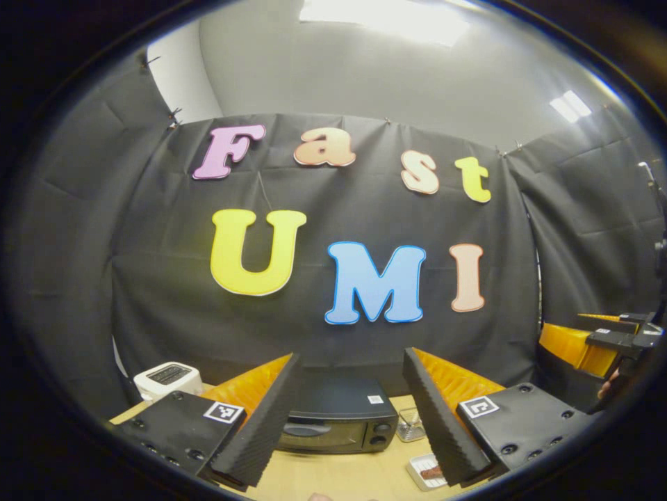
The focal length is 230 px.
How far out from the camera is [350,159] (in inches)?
34.52

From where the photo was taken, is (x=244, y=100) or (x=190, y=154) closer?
(x=190, y=154)

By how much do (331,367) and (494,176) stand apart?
136.8cm

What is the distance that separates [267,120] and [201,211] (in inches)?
24.01

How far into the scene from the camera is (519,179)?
0.883 m

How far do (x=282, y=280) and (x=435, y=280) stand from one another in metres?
0.578

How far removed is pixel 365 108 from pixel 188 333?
2.648 metres

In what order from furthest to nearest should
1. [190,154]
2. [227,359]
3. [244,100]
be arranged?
[244,100] > [190,154] > [227,359]

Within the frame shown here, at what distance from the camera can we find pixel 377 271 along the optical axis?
2.609 ft

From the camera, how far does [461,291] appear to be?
31.28 inches

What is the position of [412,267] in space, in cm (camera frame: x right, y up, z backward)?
(29.7, -7.2, -80.0)

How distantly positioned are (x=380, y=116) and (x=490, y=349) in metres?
2.600

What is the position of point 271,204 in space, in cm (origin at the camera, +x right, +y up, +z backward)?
(-23.8, 19.7, -81.0)

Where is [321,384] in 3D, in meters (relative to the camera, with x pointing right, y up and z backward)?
(-0.039, -0.412, -0.502)

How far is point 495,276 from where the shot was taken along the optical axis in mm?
826

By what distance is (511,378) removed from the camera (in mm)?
627

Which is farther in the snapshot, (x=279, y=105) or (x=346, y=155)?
(x=279, y=105)

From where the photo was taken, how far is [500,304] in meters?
0.777

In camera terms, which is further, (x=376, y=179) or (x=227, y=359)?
(x=376, y=179)

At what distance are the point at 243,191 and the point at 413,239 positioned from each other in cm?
71.0

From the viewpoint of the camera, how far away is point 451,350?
0.736m

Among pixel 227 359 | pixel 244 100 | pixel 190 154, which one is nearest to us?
pixel 227 359

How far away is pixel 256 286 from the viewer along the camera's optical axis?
72.1cm
